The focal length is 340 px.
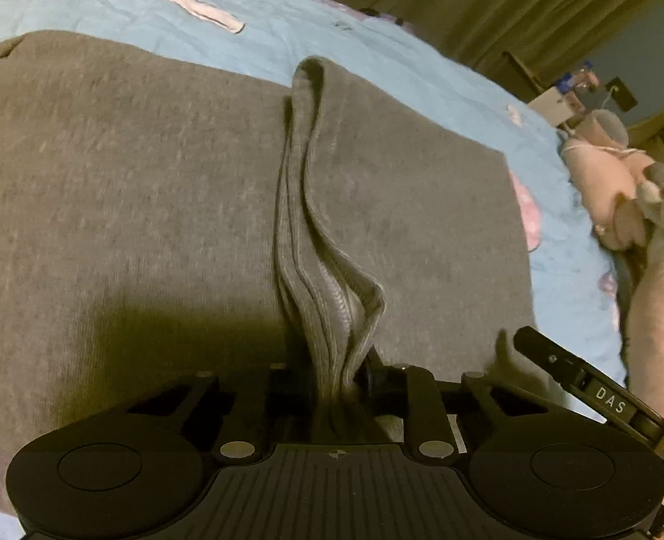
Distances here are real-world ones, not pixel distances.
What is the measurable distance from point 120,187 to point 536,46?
5.592 feet

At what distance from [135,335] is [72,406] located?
4.3cm

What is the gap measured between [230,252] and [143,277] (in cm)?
4.3

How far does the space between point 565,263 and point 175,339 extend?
462 millimetres

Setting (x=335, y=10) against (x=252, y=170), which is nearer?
(x=252, y=170)

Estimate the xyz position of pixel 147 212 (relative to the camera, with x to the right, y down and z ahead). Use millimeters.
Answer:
(-87, -27, 141)

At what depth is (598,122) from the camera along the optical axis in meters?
0.483

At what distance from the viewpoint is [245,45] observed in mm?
229

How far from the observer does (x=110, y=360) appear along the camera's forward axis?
111 mm

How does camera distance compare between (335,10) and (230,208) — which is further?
(335,10)

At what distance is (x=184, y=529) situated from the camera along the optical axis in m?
0.037

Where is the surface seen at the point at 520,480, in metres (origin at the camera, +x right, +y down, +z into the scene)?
(0.035, 0.039, 0.046)

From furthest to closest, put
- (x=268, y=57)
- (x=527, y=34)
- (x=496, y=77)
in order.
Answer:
1. (x=496, y=77)
2. (x=527, y=34)
3. (x=268, y=57)

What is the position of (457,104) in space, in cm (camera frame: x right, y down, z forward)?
(16.5, -21.8, 38.3)

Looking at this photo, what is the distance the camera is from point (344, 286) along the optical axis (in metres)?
0.144

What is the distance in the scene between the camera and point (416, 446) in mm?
61

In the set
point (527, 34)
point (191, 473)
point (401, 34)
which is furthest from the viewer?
point (527, 34)

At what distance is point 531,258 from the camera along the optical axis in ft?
1.068

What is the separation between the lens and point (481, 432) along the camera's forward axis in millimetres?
69

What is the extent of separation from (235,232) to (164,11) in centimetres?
23.5

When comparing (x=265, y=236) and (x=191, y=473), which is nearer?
(x=191, y=473)

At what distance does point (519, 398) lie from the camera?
0.250 feet

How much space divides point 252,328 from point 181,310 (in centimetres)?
3.2
